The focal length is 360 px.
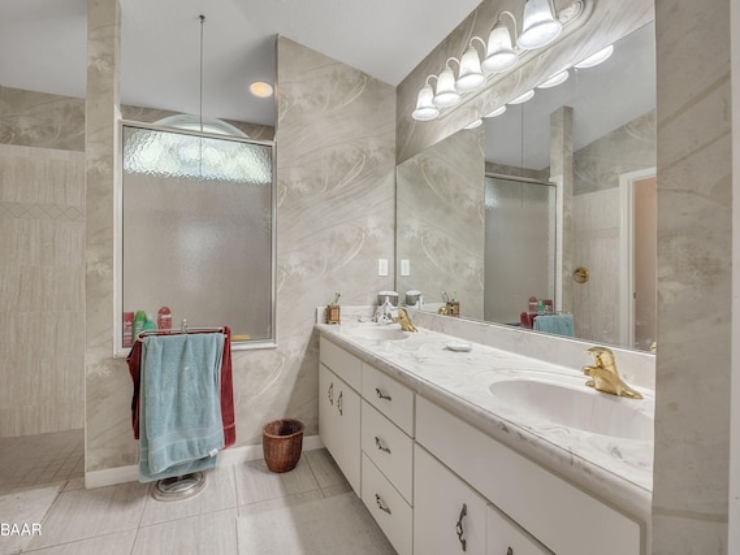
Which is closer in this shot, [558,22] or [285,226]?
[558,22]

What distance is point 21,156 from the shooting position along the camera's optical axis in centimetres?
229

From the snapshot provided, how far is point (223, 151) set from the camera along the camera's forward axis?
2142mm

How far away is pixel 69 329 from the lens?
2428 millimetres

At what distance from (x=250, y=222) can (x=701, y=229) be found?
2.15 meters

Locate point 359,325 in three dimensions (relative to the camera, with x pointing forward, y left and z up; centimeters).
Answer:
(233, 7, -31)

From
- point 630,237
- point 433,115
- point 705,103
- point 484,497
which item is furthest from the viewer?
point 433,115

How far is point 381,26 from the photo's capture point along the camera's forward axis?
205 centimetres

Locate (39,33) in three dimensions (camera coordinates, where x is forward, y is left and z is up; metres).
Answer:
(2.00, 1.94, 1.43)

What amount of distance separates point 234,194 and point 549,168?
5.59 feet

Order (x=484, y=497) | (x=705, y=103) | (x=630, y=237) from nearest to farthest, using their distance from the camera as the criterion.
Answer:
1. (x=705, y=103)
2. (x=484, y=497)
3. (x=630, y=237)

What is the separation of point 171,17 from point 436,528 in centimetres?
277

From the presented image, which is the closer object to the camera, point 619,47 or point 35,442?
point 619,47

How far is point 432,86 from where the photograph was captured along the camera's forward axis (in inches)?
84.7

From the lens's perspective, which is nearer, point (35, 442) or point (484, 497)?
point (484, 497)

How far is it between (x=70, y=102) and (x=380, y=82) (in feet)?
7.50

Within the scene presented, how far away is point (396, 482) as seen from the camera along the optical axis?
1.33 meters

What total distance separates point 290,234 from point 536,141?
143cm

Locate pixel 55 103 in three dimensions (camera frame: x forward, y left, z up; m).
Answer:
(2.50, 2.30, 1.27)

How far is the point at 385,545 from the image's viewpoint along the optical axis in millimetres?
1524

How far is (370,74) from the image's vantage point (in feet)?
8.15

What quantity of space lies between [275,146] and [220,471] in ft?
6.52

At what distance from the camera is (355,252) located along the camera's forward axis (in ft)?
8.02
